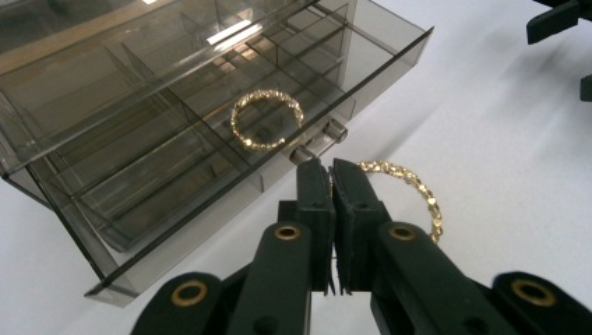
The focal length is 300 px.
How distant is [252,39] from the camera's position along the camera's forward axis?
18.0 centimetres

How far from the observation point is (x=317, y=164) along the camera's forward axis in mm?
112

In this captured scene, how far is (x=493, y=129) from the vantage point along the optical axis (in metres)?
0.28

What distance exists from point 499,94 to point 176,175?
0.31m

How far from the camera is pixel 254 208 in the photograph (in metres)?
0.23

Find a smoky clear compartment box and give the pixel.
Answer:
[140, 119]

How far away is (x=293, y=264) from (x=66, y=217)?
110 millimetres

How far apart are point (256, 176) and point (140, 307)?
128 mm

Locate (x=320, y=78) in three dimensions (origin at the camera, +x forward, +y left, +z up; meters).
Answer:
(0.259, -0.020, 0.076)

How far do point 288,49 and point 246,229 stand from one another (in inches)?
5.11

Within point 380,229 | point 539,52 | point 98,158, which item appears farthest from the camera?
point 539,52

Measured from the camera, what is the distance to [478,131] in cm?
27.3

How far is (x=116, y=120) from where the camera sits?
15.0 centimetres

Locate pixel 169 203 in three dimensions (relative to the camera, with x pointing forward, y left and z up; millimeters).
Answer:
(213, 89, -25)

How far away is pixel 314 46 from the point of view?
225 millimetres

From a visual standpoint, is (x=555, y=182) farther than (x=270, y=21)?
Yes

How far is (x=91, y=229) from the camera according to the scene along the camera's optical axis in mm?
140

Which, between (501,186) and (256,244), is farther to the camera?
(501,186)

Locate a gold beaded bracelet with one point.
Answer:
[418, 190]
